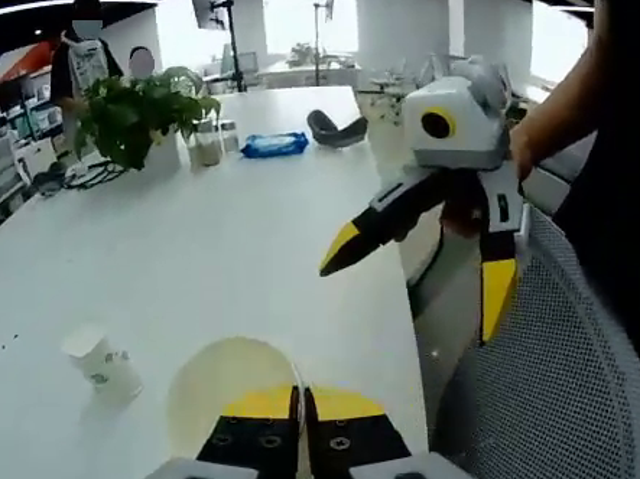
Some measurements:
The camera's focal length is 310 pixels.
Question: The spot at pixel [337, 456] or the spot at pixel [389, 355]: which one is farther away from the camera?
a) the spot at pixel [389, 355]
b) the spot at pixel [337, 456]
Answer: a)

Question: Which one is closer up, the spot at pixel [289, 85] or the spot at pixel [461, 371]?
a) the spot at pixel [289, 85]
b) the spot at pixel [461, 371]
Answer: b)

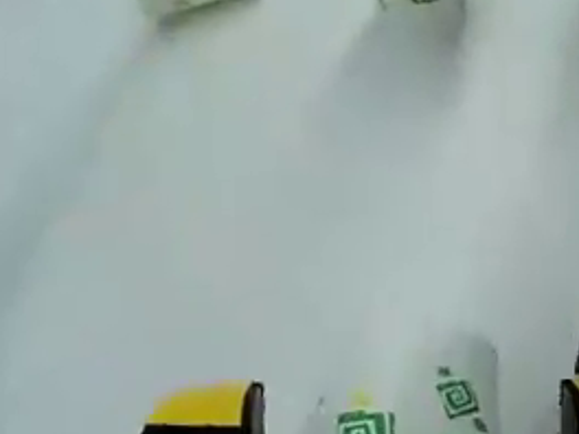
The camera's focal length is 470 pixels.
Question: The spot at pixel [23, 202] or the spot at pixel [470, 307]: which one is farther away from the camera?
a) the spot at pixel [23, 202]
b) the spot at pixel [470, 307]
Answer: a)

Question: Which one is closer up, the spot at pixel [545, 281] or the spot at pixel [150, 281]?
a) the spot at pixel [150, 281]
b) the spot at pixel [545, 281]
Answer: b)

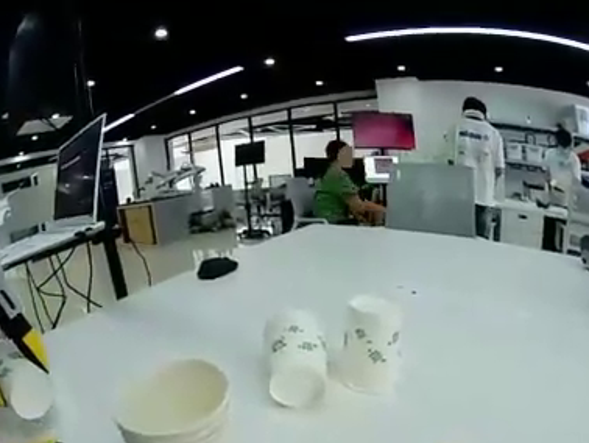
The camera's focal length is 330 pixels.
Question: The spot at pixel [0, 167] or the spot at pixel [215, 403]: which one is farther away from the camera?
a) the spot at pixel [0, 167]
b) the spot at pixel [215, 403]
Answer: a)

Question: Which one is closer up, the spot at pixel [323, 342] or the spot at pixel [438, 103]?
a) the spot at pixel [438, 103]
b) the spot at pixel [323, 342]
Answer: b)

